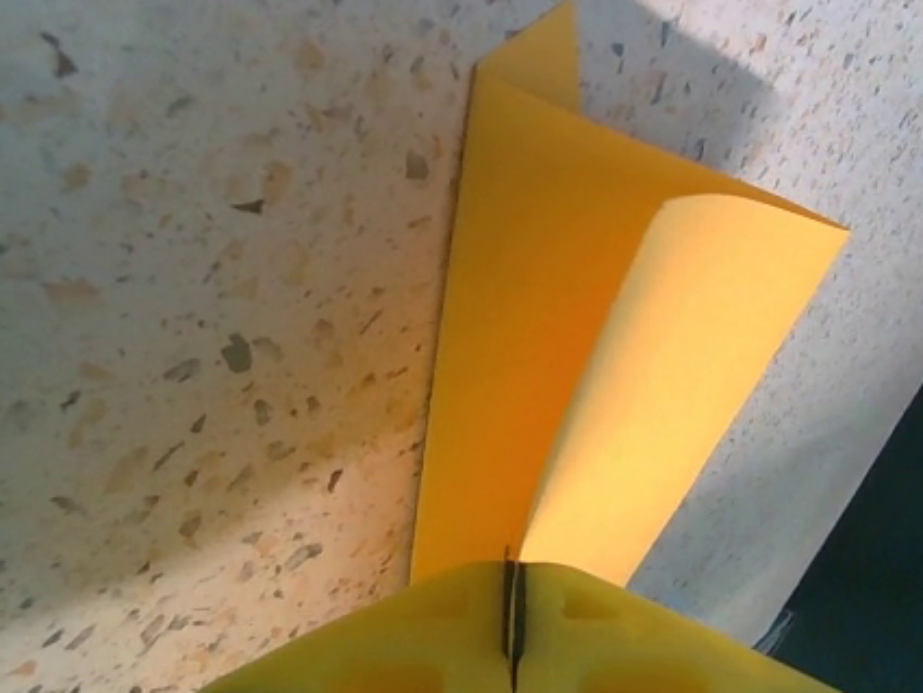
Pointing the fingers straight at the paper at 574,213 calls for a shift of 6 mm to the right and 38 mm up.
